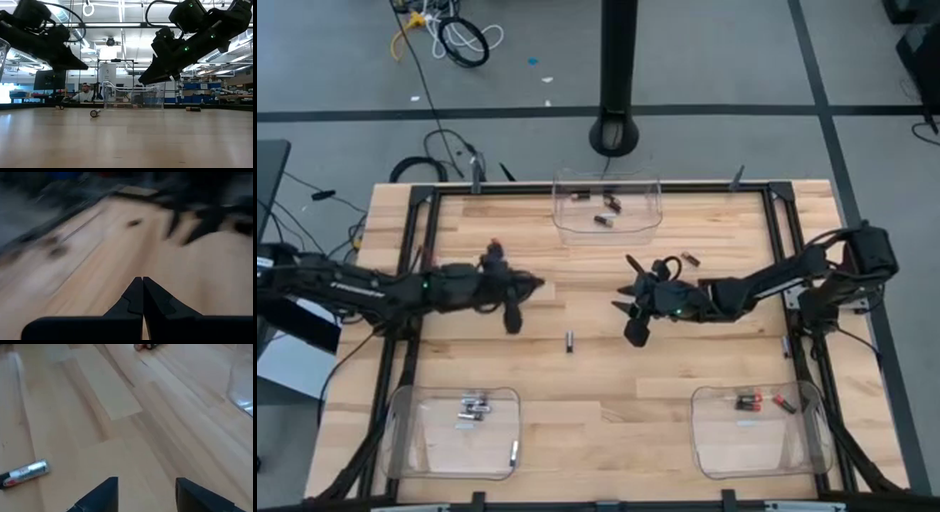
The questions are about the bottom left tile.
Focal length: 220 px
With the gripper as reference, the silvery-grey cylindrical battery at (22,474) sits to the left.
